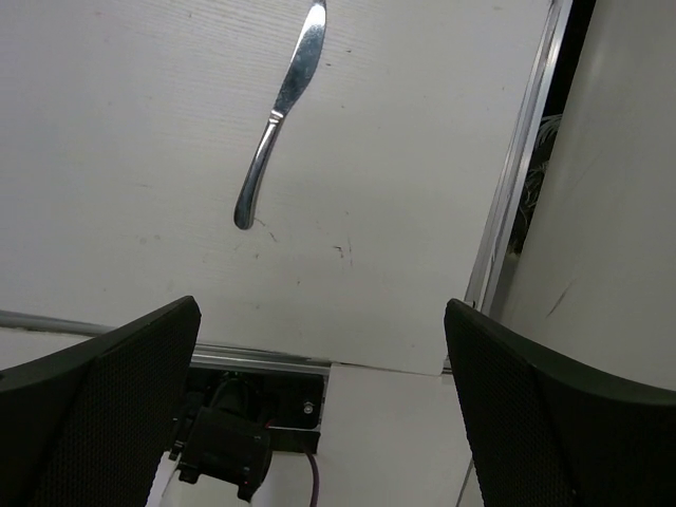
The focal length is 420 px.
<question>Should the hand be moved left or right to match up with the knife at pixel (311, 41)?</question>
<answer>Left, judging by the image.</answer>
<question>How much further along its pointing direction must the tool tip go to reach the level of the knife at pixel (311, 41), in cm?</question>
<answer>Roughly 31 cm.</answer>
